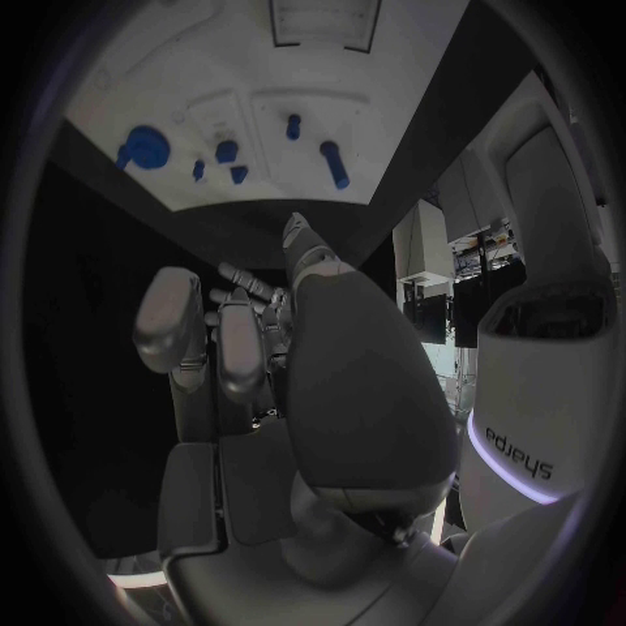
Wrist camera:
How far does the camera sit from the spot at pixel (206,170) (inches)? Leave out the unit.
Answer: 7.7
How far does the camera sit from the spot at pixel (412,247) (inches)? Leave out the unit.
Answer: 56.8
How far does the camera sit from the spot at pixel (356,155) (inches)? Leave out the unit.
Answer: 7.3
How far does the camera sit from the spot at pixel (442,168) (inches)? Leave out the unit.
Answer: 7.0
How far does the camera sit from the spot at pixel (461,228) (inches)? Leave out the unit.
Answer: 30.2
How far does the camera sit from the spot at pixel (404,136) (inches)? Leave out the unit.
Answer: 5.9
